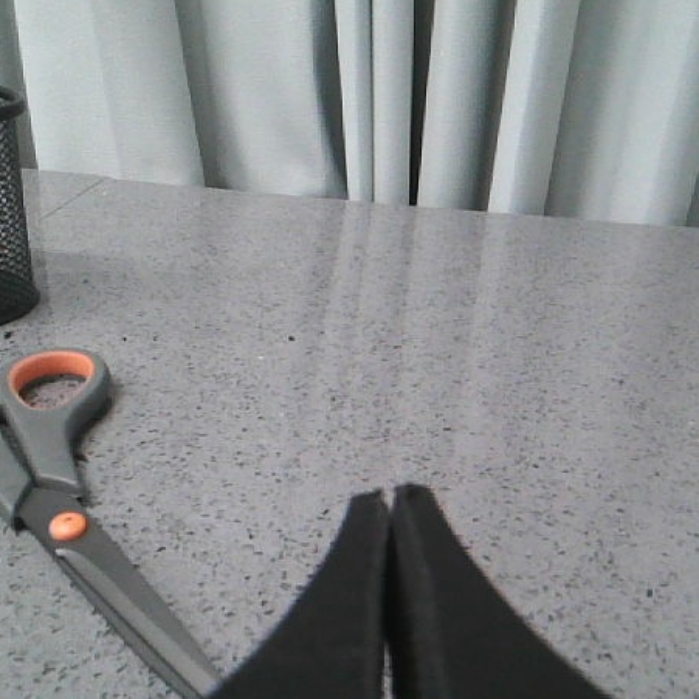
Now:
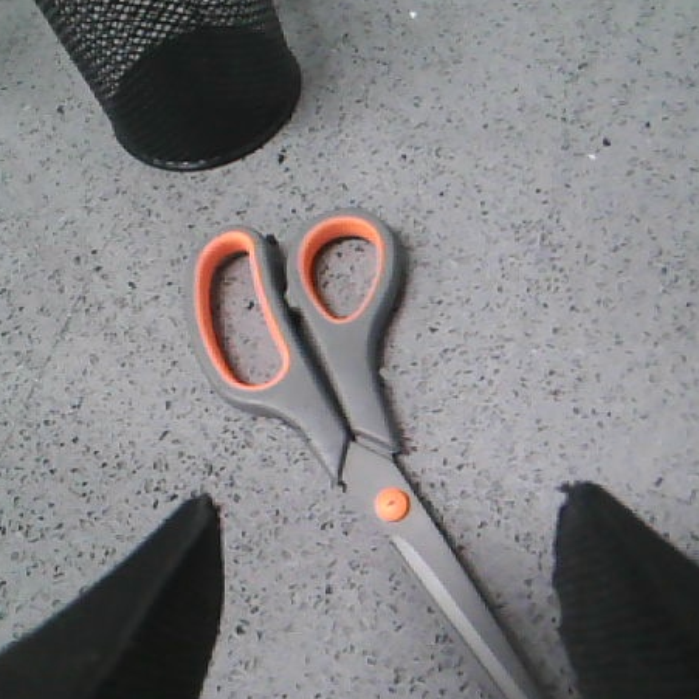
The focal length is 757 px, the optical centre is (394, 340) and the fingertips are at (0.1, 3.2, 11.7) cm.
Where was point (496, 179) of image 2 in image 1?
[203, 352]
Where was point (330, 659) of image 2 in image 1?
out of view
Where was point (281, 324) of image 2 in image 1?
out of view
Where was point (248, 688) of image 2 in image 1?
out of view
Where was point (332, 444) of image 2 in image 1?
[13, 485]
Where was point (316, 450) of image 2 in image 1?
out of view
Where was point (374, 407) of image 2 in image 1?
[64, 460]
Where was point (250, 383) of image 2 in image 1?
out of view
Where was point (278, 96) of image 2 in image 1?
[13, 303]
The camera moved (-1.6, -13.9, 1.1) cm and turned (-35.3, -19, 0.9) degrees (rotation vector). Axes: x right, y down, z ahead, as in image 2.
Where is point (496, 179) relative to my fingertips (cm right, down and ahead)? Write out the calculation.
In image 1: (203, 352)
Lens distortion: small
Without the rotation = (203, 352) rotated by (35.3, 19, -0.9) degrees = (450, -173)
Disparity in y = -173 − 179 = -352 px
Pixels from centre = -173 − 340 = -513 px
Depth = (focal length × move down − pixels from centre × move ahead) ÷ disparity = (757 × (-13.9) − (-513) × 1.1) ÷ (-352) = (-10522.3 − (-564.3)) ÷ (-352) = -9958 ÷ (-352) = 28.3 cm
Right of the camera = (x − centre x) × depth ÷ focal length = (496 − 394) × 28.3 ÷ 757 = 3.8 cm
Down from the camera = (y − centre y) × depth ÷ focal length = (179 − 340) × 28.3 ÷ 757 = -6.0 cm
Offset = (right, down, depth) − fingertips = (3.8, -6.0, 28.3) − (0.1, 3.2, 11.7) = (3.7, -9.2, 16.6) cm
Would the fingertips close on that exact spot? no
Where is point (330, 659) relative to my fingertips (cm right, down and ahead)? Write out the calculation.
In image 1: out of view, so can't triangulate
Depth by eye ≈ 21.1 cm
Right of the camera = (x − centre x) × depth ÷ focal length = (330 − 394) × 21.1 ÷ 757 = -1.8 cm
Down from the camera = (y − centre y) × depth ÷ focal length = (659 − 340) × 21.1 ÷ 757 = 8.9 cm
Offset = (right, down, depth) − fingertips = (-1.8, 8.9, 21.1) − (0.1, 3.2, 11.7) = (-1.9, 5.7, 9.4) cm
Would the fingertips close on that exact spot? no
